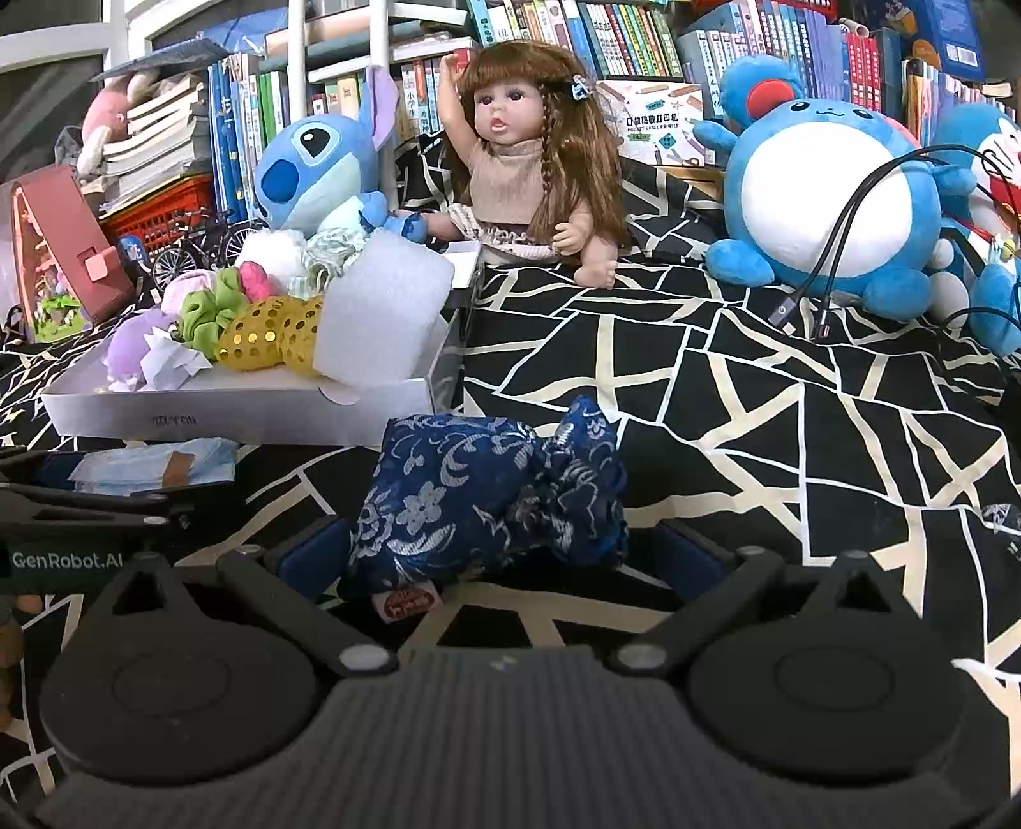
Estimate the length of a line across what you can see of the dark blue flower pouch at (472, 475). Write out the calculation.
Actual span ≈ 5.0 cm
Edge pixels: (458, 416), (497, 570)
Apparent span = √((497 - 458)² + (570 - 416)²) = 159 px
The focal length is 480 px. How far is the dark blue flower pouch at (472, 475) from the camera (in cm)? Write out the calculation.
Depth = focal length · actual span / apparent span = 480 · 5.0 / 159 = 15.1 cm
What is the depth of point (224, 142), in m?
0.462
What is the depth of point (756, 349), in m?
0.264
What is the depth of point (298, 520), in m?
0.174
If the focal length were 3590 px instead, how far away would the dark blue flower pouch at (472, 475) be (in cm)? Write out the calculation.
Depth = focal length · actual span / apparent span = 3590 · 5.0 / 159 = 112.9 cm
